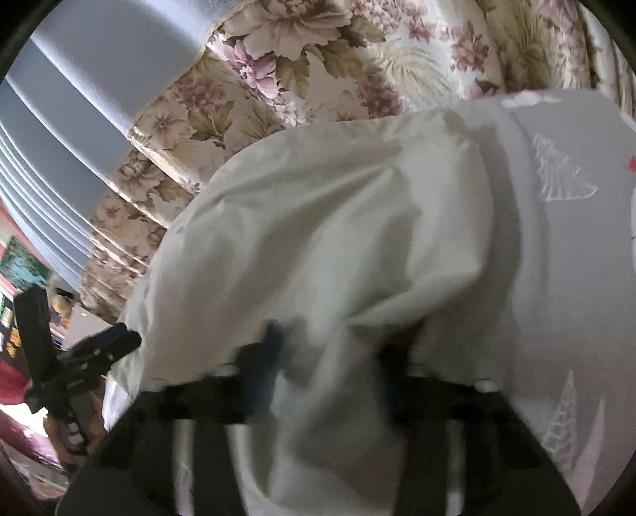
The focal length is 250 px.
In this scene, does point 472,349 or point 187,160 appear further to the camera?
point 187,160

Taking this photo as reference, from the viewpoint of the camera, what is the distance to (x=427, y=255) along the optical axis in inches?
4.34

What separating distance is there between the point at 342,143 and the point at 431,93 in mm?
230

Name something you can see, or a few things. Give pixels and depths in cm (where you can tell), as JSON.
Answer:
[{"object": "blue-grey wall", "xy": [99, 71]}, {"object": "cream cloth", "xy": [338, 237], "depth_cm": 13.3}]

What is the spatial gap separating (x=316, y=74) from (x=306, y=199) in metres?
0.26

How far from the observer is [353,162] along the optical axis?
0.15 metres

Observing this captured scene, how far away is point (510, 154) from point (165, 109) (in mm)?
491

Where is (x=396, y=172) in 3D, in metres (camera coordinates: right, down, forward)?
(0.047, -0.054, 0.138)

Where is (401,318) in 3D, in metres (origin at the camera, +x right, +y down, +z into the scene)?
(0.038, 0.026, 0.105)

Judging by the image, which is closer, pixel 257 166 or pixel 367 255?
pixel 367 255

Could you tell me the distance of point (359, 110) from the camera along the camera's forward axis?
1.082 feet

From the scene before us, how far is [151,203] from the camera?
506mm

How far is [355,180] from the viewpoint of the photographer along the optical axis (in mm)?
144

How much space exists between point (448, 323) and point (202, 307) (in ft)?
0.47

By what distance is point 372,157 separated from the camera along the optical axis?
0.15 meters

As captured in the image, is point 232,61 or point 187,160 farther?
point 187,160

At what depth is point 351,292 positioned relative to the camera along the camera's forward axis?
0.376 feet

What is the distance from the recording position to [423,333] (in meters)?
0.11
